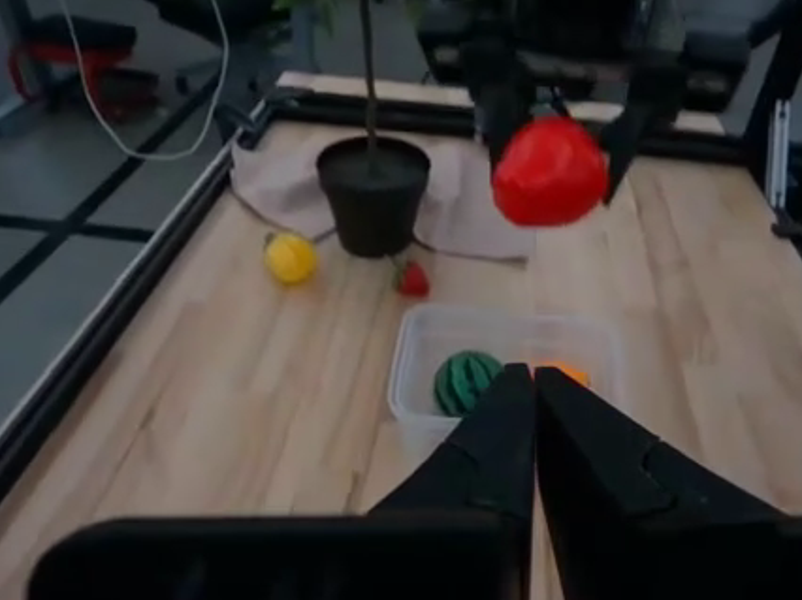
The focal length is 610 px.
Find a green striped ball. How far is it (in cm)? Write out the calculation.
Position in the image: (467, 371)
Endpoints: (441, 407), (482, 353)
Span in pixels = √((482 - 441)² + (407 - 353)²) = 68 px
Actual span ≈ 5.4 cm
Depth = focal length · actual span / span in pixels = 610 · 5.4 / 68 = 48.4 cm
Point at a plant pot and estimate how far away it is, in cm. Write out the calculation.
Position in the image: (371, 185)
Endpoints: (373, 153), (373, 256)
Span in pixels = 256 - 153 = 103 px
Actual span ≈ 11.1 cm
Depth = focal length · actual span / span in pixels = 610 · 11.1 / 103 = 65.7 cm
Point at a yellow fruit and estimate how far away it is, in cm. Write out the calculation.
Position in the image: (288, 249)
Endpoints: (264, 258), (315, 258)
Span in pixels = 315 - 264 = 51 px
Actual span ≈ 5.1 cm
Depth = focal length · actual span / span in pixels = 610 · 5.1 / 51 = 61.0 cm
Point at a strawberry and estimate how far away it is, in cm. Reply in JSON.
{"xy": [409, 279], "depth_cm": 62.8}
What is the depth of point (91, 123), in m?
2.560
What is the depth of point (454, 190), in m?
0.764
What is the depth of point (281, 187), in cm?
74.0
